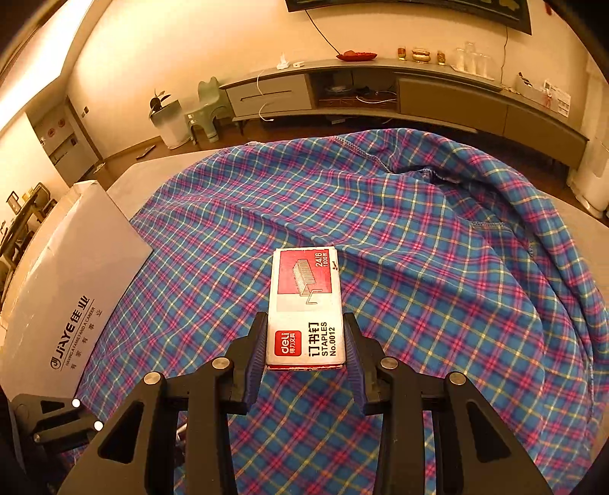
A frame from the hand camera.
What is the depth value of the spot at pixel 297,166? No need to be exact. Roughly 27 cm
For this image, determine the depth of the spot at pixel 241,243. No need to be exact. Roughly 22 cm
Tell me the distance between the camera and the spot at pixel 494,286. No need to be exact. Roughly 12 cm
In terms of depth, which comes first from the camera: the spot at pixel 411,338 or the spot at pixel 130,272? The spot at pixel 411,338
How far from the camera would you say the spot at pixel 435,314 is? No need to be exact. Roughly 14 cm
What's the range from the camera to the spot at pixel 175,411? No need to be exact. Roughly 6 cm
